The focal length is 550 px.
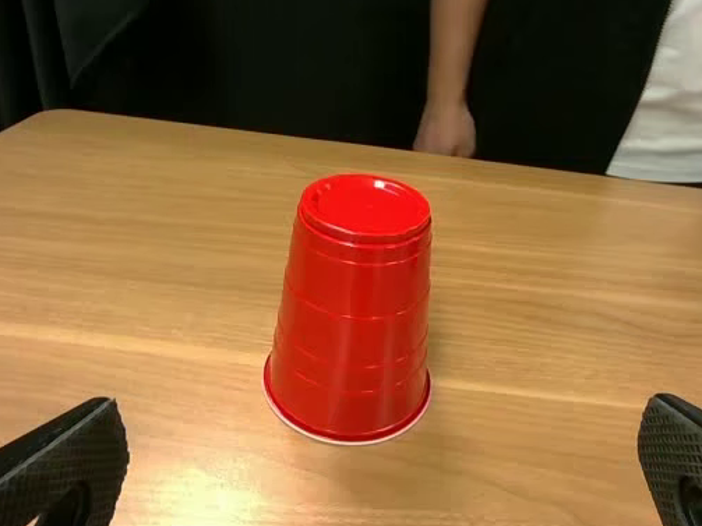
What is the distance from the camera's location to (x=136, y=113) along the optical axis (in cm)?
69.2

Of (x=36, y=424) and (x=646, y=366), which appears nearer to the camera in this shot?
(x=36, y=424)

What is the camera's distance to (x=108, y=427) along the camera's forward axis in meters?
0.08

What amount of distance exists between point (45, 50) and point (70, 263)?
0.39m

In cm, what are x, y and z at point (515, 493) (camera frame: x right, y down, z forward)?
(7.9, 11.0, 26.0)

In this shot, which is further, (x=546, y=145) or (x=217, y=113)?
(x=217, y=113)

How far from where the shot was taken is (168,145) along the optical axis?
0.56 metres

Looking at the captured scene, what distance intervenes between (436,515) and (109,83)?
25.08 inches

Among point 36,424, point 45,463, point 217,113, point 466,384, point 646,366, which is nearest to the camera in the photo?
point 45,463

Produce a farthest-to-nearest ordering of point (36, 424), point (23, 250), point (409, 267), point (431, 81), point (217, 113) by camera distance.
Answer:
point (217, 113)
point (431, 81)
point (23, 250)
point (36, 424)
point (409, 267)

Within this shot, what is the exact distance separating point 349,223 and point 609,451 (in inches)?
7.26

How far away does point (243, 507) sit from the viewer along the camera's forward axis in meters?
0.24

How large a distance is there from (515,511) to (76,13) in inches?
26.36

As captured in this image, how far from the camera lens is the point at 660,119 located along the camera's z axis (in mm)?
596

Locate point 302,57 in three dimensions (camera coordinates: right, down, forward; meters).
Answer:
(-0.057, -0.241, 0.635)

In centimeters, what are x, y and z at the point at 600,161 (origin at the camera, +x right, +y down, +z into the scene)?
(29.7, -12.1, 62.9)

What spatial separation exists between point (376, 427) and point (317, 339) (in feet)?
0.19

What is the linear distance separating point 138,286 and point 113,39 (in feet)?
1.34

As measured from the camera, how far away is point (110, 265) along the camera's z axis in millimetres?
384

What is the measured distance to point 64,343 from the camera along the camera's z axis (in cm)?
31.9

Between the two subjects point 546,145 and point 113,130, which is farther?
point 546,145

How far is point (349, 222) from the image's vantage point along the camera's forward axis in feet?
0.80

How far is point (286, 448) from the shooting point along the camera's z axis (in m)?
0.27
